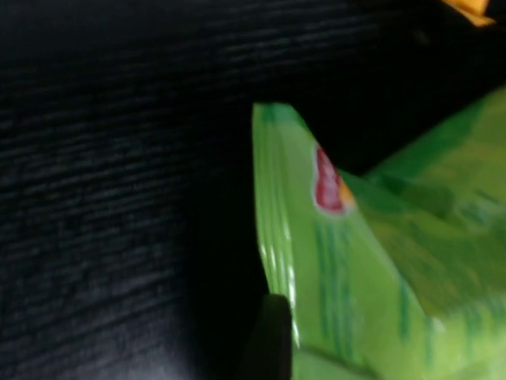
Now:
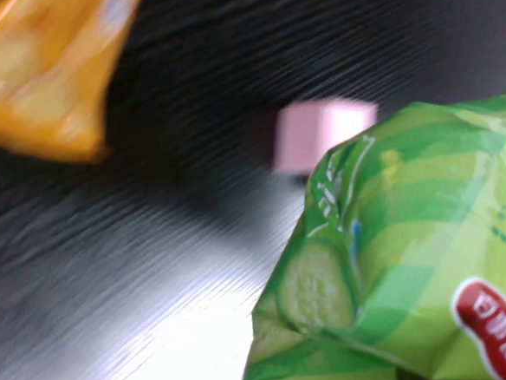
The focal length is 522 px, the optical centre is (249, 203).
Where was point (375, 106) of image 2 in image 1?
out of view
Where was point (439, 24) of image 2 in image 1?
out of view
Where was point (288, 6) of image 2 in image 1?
out of view
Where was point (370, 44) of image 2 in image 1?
out of view
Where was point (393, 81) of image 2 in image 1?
out of view
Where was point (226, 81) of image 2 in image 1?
out of view
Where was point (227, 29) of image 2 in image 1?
out of view
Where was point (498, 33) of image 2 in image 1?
out of view
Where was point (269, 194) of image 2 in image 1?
out of view
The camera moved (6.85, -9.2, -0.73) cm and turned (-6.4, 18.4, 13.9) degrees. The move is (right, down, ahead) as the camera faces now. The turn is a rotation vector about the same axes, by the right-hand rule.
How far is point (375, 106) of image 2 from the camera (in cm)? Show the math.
Same point in image 1: out of view, so can't triangulate
Estimated depth ≈ 38.4 cm
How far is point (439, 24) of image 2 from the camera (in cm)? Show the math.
Same point in image 1: out of view, so can't triangulate
Estimated depth ≈ 42.2 cm
